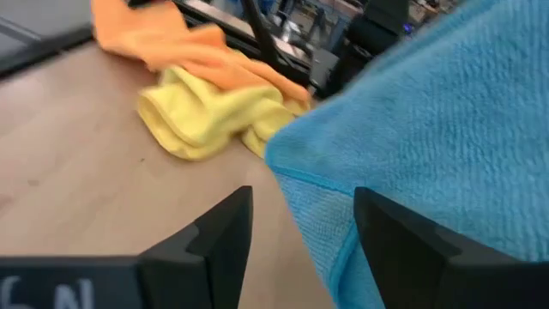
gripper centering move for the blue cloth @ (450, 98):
right: 4.9 centimetres, up: 4.1 centimetres
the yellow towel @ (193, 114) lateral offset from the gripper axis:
left: 9.2 centimetres
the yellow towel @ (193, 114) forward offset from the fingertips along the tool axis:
18.0 centimetres
